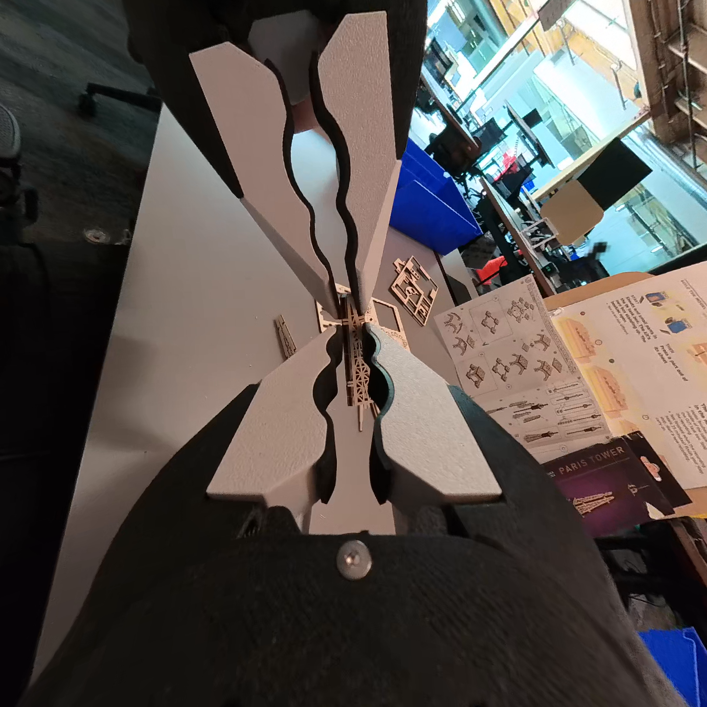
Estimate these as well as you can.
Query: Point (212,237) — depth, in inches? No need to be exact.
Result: 12
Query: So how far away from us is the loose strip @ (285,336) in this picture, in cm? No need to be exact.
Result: 30
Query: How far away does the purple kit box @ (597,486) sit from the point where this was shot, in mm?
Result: 378
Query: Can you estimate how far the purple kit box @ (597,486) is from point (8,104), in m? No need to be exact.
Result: 1.81
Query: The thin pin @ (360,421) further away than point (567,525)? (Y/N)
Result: Y
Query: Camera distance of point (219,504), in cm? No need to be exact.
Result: 6
